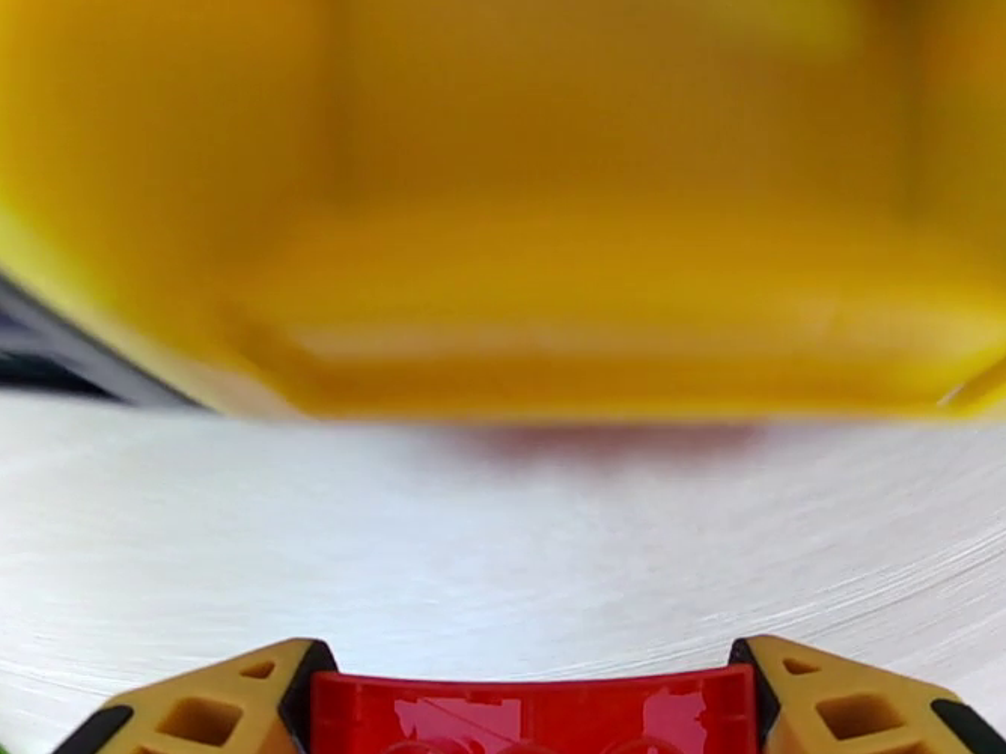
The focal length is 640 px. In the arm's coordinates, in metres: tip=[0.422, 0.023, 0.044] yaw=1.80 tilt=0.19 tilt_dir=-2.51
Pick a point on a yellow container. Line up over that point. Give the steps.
Yellow container: at (484, 155)
Where the gripper would land: (546, 552)
Offset right in the image ~ -0.010 m
Offset up in the image ~ 0.076 m
Image right, in the arm's axes = (cos(yaw), sin(yaw)) = (cos(1.80), sin(1.80)) = (-0.227, 0.974)
Image up, in the arm's axes = (-sin(yaw), cos(yaw)) = (-0.974, -0.227)
Move = offset right * image right + offset up * image up = -0.010 * (-0.227, 0.974) + 0.076 * (-0.974, -0.227) = (-0.072, -0.027) m
New position = tip + move = (0.422, 0.023) + (-0.072, -0.027) = (0.350, -0.004) m
Distance to move = sqrt((-0.072)**2 + (-0.027)**2) = 0.077 m
Lined up before the move (within 0.02 m)? 0.077 >= 0.02, so no
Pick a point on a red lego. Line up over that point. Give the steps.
Red lego: at (667, 739)
Where the gripper would land: (546, 552)
Offset right in the image ~ 0.016 m
Offset up in the image ~ 0.013 m (measured parallel to the ground, though from here the point appears below the landing spot)
Image right, in the arm's axes = (cos(yaw), sin(yaw)) = (cos(1.80), sin(1.80)) = (-0.227, 0.974)
Image up, in the arm's axes = (-sin(yaw), cos(yaw)) = (-0.974, -0.227)
Move = offset right * image right + offset up * image up = 0.016 * (-0.227, 0.974) + 0.013 * (-0.974, -0.227) = (-0.016, 0.013) m
New position = tip + move = (0.422, 0.023) + (-0.016, 0.013) = (0.406, 0.036) m
Distance to move = sqrt((-0.016)**2 + 0.013**2) = 0.021 m
Lined up before the move (within 0.02 m)? 0.021 >= 0.02, so no
